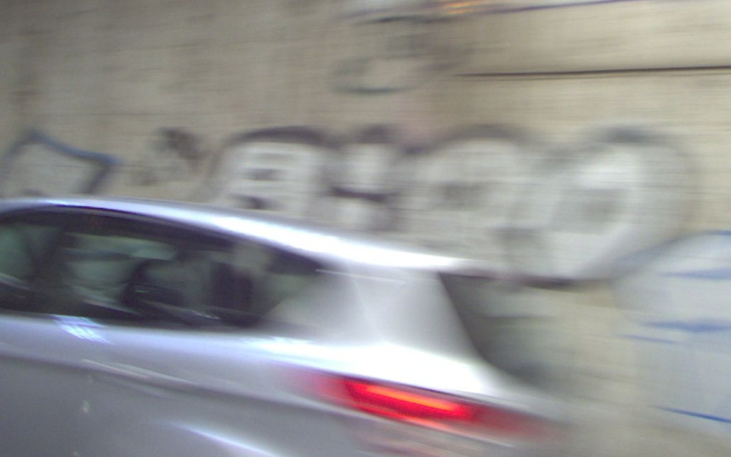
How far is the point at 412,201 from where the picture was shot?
4.68 meters

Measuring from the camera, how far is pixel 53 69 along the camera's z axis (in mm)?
6601

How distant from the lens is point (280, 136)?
5.24 metres

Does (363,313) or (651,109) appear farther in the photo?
(651,109)

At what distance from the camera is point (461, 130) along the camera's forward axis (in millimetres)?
4556

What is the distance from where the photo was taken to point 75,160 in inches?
247

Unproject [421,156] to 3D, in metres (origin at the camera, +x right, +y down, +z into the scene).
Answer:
(0.37, -0.45, 4.66)

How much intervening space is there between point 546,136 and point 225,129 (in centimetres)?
252

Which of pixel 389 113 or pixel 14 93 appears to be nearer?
pixel 389 113

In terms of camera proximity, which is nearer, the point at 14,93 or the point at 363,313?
the point at 363,313

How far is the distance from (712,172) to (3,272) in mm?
3559

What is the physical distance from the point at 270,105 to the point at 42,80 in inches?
109

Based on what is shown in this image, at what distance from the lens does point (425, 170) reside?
4.64m

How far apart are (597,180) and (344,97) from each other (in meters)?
1.83

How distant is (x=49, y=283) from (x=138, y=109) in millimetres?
3613

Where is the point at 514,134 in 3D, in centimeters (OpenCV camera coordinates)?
(91, -56, 439)

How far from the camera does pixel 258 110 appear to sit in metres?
5.37

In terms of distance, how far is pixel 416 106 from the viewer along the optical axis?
474 cm

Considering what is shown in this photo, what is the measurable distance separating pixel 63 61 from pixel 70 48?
5.4 inches

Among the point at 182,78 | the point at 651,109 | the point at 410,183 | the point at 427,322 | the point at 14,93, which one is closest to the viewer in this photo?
the point at 427,322

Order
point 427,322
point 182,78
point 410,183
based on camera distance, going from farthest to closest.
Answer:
1. point 182,78
2. point 410,183
3. point 427,322

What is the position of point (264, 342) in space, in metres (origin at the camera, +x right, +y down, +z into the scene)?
(-0.56, 0.61, 3.82)

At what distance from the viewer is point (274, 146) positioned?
526 centimetres
